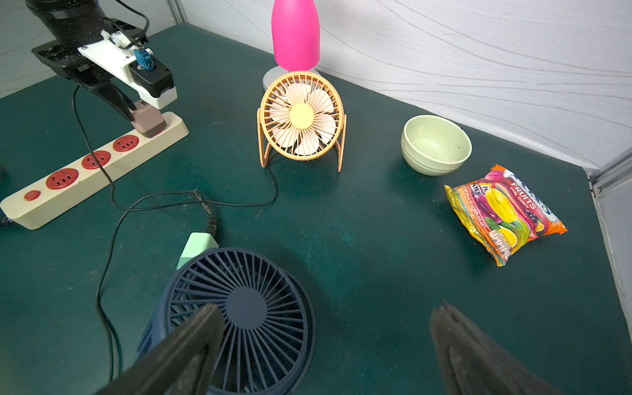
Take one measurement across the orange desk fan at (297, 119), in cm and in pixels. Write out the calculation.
True size ≈ 14.1 cm
Edge pixels: (257, 117), (346, 123)
Size in the image = sqrt((346 - 257)^2 + (123 - 117)^2) = 89 px
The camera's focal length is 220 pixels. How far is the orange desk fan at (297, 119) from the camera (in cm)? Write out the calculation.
Distance = focal length * true size / size in the image = 220 * 14.1 / 89 = 34.9 cm
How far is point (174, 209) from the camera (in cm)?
35.0
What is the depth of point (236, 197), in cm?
37.1
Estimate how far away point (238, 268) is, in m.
0.224
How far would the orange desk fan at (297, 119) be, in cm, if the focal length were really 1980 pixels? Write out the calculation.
Distance = focal length * true size / size in the image = 1980 * 14.1 / 89 = 313.7 cm
